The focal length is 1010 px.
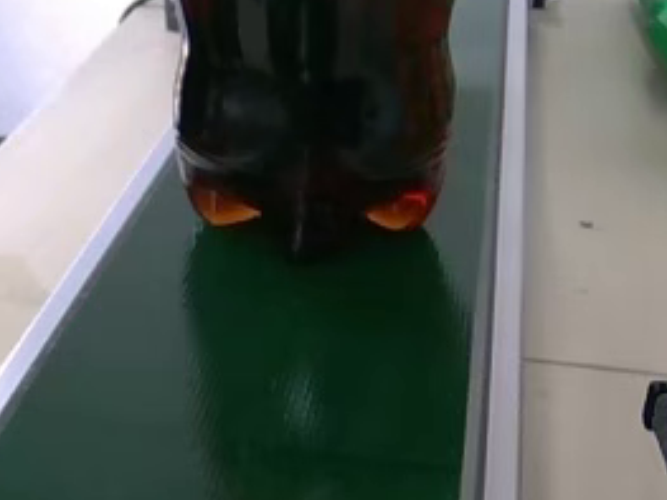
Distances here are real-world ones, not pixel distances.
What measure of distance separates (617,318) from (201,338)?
7.01 inches

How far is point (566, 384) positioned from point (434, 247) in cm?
9.7

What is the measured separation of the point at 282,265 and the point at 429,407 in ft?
0.18

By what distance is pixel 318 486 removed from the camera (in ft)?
0.50

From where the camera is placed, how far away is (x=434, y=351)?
184mm

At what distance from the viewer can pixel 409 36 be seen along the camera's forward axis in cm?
20.1

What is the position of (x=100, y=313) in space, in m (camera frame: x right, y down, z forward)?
(-0.046, 0.012, 0.192)

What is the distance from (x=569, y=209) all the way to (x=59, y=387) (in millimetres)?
254

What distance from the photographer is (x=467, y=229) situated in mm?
224

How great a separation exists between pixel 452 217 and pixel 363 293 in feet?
0.12

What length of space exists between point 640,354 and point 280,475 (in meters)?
0.18

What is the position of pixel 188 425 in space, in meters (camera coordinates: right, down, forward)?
(-0.024, 0.029, 0.163)

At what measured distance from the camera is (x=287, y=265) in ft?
0.69

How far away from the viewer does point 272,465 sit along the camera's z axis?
0.16 m

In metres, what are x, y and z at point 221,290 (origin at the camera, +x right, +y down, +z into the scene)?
(-0.023, 0.008, 0.201)

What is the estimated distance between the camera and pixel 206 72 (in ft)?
0.68

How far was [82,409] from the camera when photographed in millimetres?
165

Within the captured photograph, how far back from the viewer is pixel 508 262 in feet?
0.70
